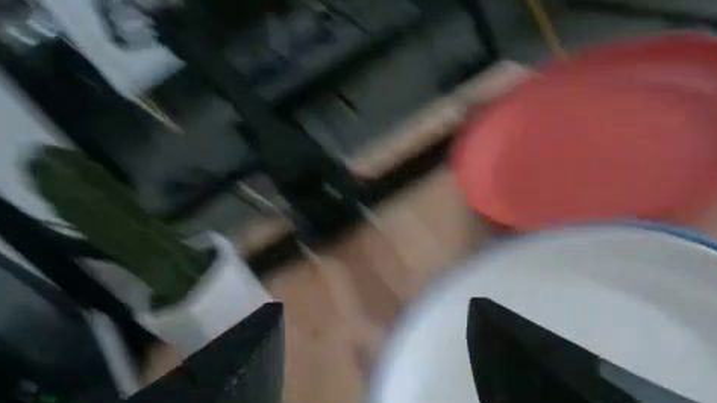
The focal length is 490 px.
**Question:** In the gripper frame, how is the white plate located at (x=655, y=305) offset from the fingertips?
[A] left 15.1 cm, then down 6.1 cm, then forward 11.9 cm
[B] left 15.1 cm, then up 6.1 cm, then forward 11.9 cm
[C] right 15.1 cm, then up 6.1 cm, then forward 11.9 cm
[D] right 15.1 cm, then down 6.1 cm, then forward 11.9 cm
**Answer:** [D]

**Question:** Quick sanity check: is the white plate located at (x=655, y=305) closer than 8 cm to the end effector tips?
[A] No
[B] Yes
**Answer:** [A]

